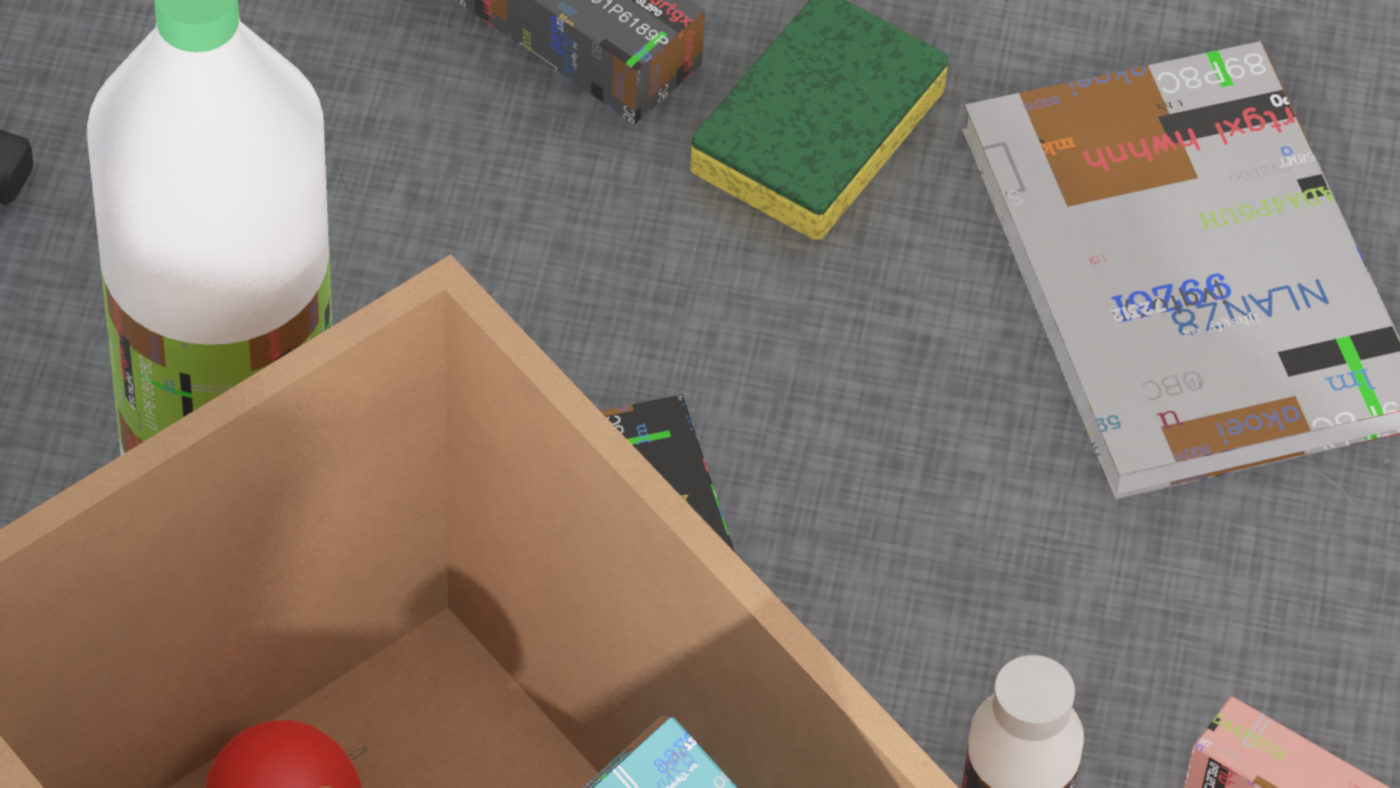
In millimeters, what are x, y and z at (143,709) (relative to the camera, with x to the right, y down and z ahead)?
(-213, 121, 1875)

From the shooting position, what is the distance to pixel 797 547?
2011 millimetres

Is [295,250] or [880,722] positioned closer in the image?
[880,722]

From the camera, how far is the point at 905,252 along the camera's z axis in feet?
6.89

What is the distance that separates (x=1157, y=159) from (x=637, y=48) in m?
0.23

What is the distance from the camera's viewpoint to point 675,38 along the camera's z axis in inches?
83.32

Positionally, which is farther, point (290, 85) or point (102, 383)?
point (102, 383)

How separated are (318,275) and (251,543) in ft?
0.36

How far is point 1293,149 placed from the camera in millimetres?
2117

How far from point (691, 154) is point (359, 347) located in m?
0.35

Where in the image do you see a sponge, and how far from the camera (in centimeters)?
(818, 114), 211.1 centimeters

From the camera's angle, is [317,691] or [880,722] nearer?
[880,722]

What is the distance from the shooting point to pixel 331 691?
1960 mm

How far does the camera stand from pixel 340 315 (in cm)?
207.0

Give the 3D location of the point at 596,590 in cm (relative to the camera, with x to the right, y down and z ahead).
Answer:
(-3.9, 7.4, 184.1)

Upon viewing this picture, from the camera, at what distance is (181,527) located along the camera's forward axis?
1.80 metres

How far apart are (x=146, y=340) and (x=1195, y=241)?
1.551 feet

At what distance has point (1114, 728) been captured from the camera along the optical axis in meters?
1.97
